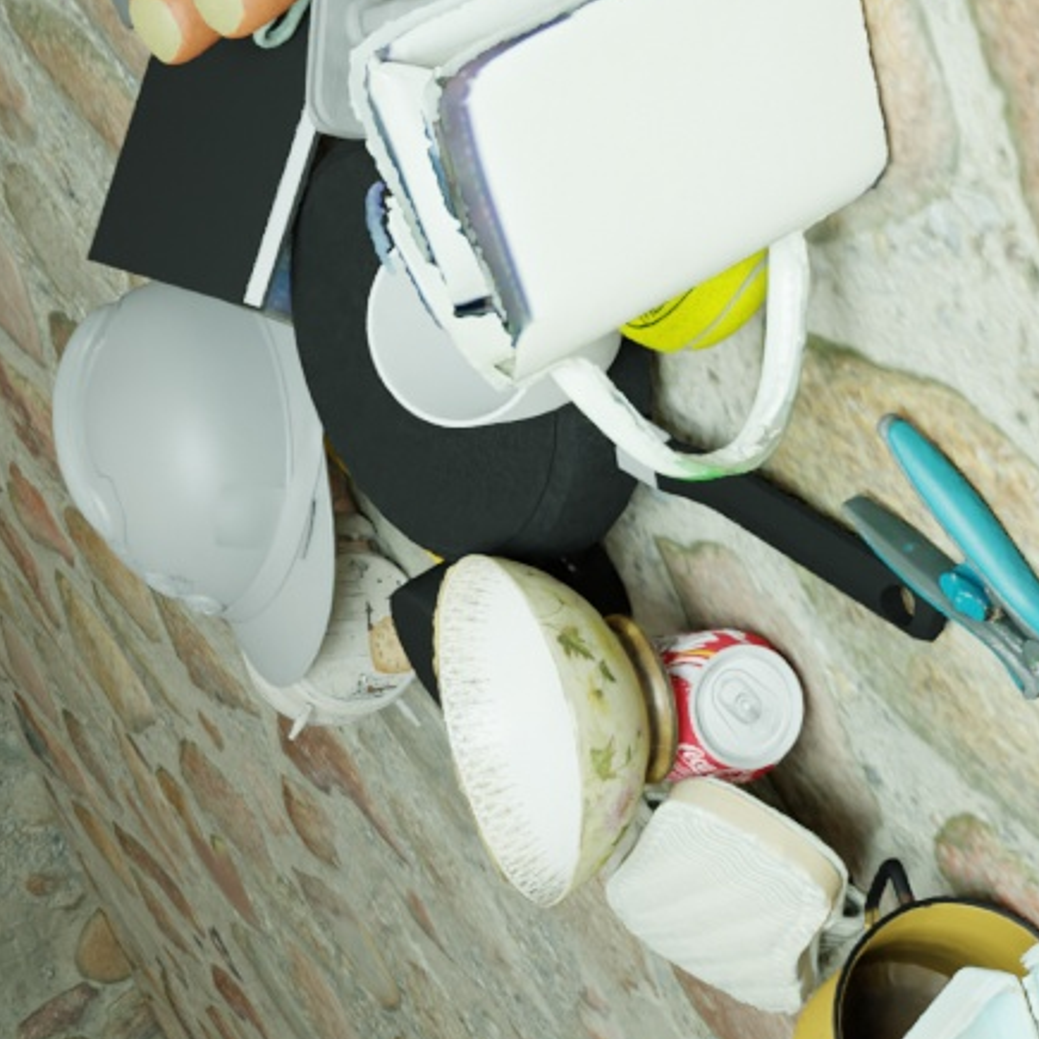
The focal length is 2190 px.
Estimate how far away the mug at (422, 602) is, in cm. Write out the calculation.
Opposite edges: (401, 648), (610, 556)
Actual span ~ 10.6 cm
Apparent span = sqrt((610 - 401)**2 + (648 - 556)**2) = 228 px
Distance from the camera = focal length * actual span / apparent span = 2190 * 10.6 / 228 = 101.8 cm
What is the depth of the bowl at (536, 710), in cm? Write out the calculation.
Opposite edges: (478, 555), (558, 904)
Actual span ~ 14.5 cm
Apparent span = sqrt((558 - 478)**2 + (904 - 555)**2) = 358 px
Distance from the camera = focal length * actual span / apparent span = 2190 * 14.5 / 358 = 88.7 cm
